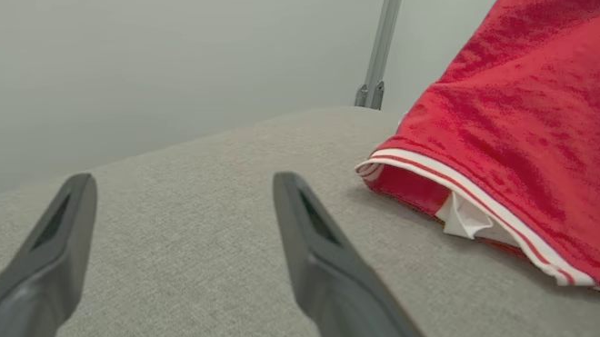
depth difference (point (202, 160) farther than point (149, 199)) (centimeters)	7.7
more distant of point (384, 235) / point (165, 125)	point (165, 125)
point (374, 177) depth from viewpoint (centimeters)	37.2
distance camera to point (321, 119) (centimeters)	54.2
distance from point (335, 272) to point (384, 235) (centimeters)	25.2
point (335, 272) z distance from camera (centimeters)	8.1
